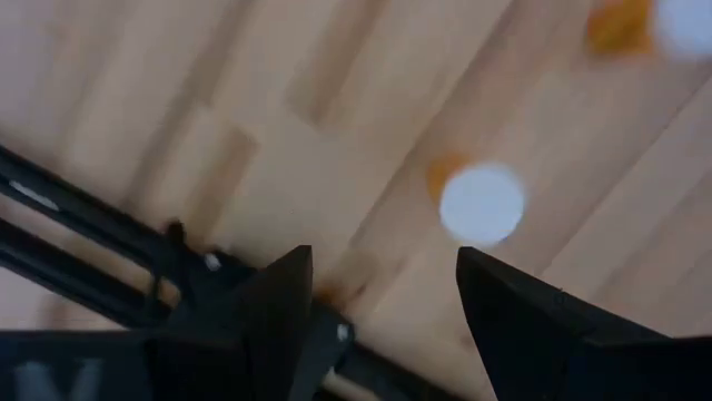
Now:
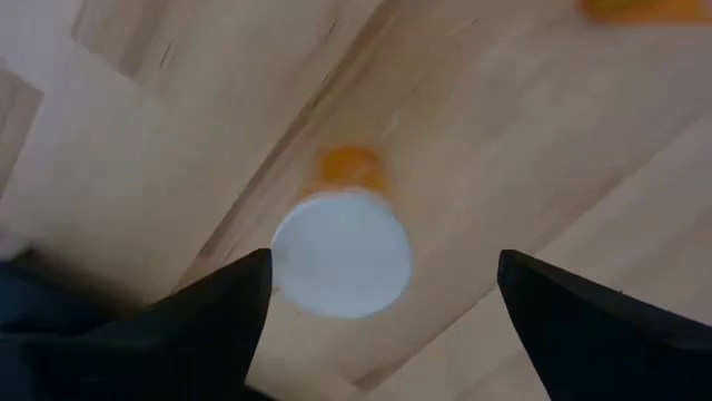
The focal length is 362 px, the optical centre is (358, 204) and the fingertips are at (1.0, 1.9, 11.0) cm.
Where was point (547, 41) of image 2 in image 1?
[573, 74]
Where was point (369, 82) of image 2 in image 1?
[466, 111]
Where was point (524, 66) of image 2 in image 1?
[560, 93]
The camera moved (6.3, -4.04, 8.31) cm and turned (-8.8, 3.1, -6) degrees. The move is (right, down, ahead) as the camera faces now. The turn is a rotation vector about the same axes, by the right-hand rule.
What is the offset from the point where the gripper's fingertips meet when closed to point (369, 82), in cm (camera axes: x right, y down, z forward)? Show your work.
Match in image 1: (466, 111)
Lens distortion: small
Corrected for the turn = (466, 111) rotated by (8.8, -3.1, 6) degrees = (462, 62)
Disparity in x = 462 − 369 = 93 px
Pixels from centre = 462 − 358 = 104 px
Depth = (focal length × move right − pixels from centre × move ahead) / disparity = (362 × 6.3 − 104 × 8.31) / 93 = (2280.6 − 864.24) / 93 = 1416.36 / 93 = 15.2 cm
Right of the camera = (x − centre x) × depth / focal length = (369 − 358) × 15.2 / 362 = 0.5 cm
Down from the camera = (y − centre y) × depth / focal length = (82 − 204) × 15.2 / 362 = -5.1 cm
Offset = (right, down, depth) − fingertips = (0.5, -5.1, 15.2) − (1.0, 1.9, 11.0) = (-0.5, -7.0, 4.2) cm
Is that point where the fingertips would close? no
